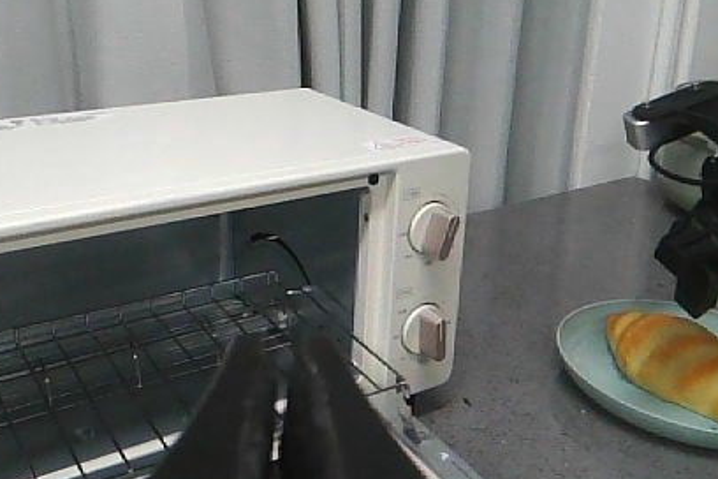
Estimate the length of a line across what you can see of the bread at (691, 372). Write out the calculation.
Physical size ≈ 6.2 cm
Edges: (676, 403), (711, 333)
Size in the image = √((711 - 676)² + (403 - 333)²) = 78 px
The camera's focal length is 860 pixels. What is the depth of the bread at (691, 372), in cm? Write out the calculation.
Distance = focal length × physical size / size in the image = 860 × 6.2 / 78 = 68.4 cm
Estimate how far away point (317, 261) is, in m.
0.64
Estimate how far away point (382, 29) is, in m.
0.91
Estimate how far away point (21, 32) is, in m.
0.71
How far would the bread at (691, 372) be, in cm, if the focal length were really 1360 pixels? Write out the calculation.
Distance = focal length × physical size / size in the image = 1360 × 6.2 / 78 = 108.1 cm
